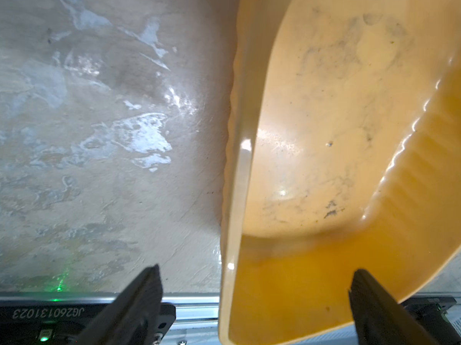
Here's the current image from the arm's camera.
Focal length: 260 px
Query: How far is the yellow tub at (435, 36) displaced vertically from the end effector's aim, in the end effector frame?
Result: 70 mm up
Query: To grab the yellow tub at (435, 36), do I steer left or right?
Result: right
Query: Depth estimate for the yellow tub at (435, 36), please.
Result: 148 mm
